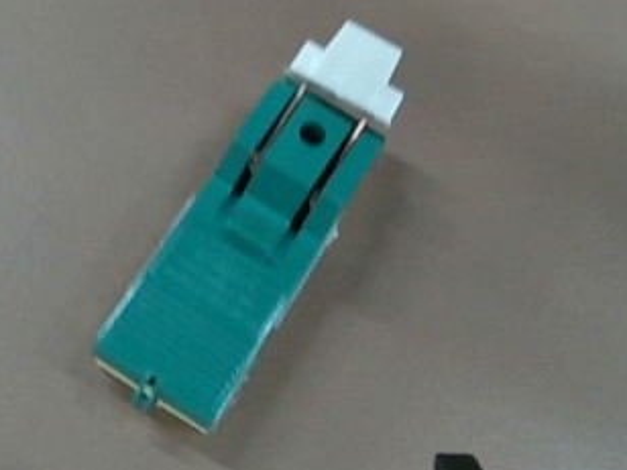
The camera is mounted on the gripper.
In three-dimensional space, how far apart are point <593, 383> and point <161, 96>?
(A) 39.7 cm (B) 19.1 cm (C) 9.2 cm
(B) 19.1 cm
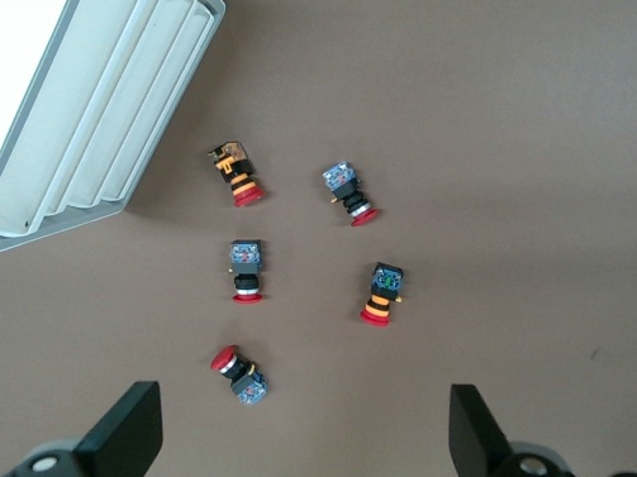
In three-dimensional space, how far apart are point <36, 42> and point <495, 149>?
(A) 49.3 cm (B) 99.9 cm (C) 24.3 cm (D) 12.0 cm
(A) 49.3 cm
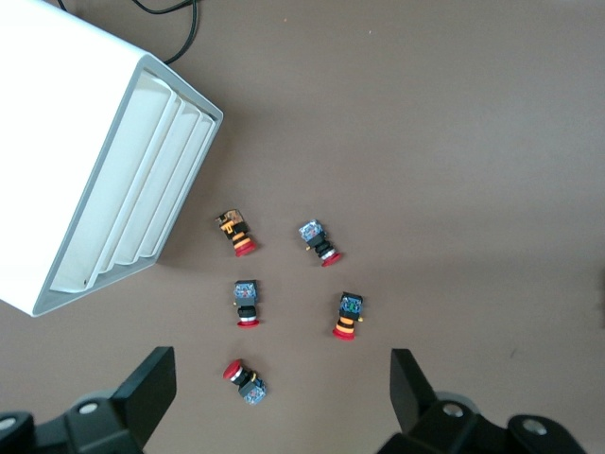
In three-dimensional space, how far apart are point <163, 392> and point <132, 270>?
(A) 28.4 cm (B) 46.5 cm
(B) 46.5 cm
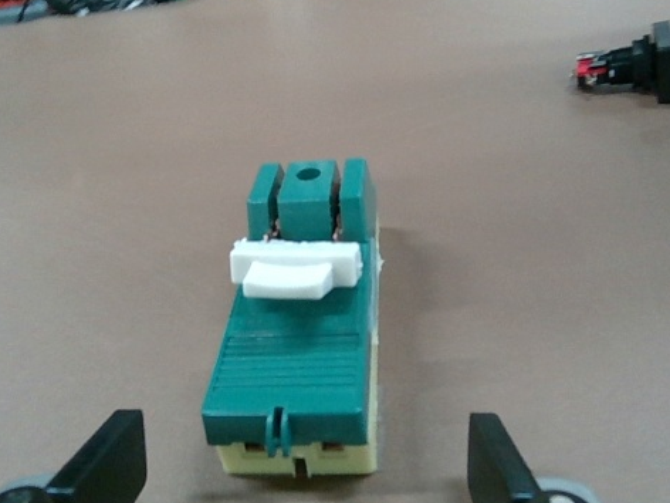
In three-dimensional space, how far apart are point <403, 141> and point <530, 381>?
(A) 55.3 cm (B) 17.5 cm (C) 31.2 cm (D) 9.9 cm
(B) 17.5 cm
